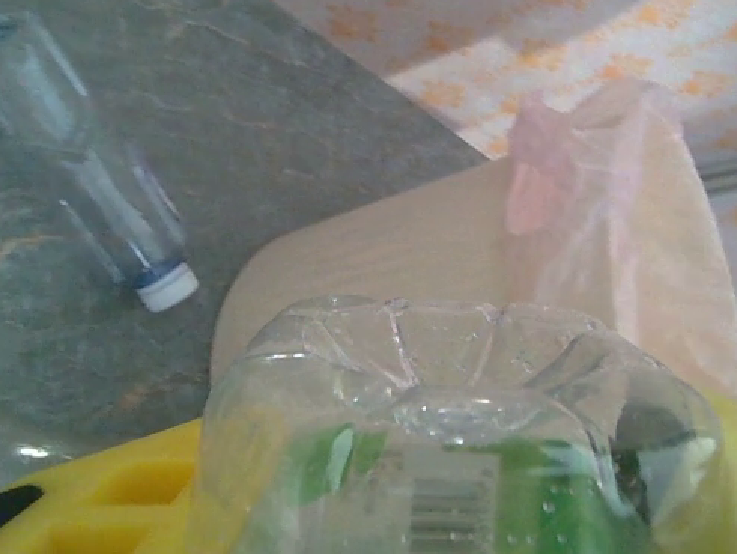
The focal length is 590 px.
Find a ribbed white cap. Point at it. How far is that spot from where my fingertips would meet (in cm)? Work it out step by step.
Where the fingertips would meet: pixel (449, 414), depth ≈ 9.4 cm
Ribbed white cap: pixel (160, 295), depth ≈ 35.2 cm
Ahead = object depth - fingertip depth = 35.2 - 9.4 = 25.8 cm
Right of the fingertips ≈ -17.0 cm
Down from the fingertips ≈ 2.5 cm
Distance = sqrt(ahead^2 + right^2 + down^2) = sqrt(25.8^2 + (-17.0)^2 + 2.5^2) = 31.0 cm
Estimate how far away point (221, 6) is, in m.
0.48
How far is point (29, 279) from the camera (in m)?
0.33
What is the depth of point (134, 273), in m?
0.34
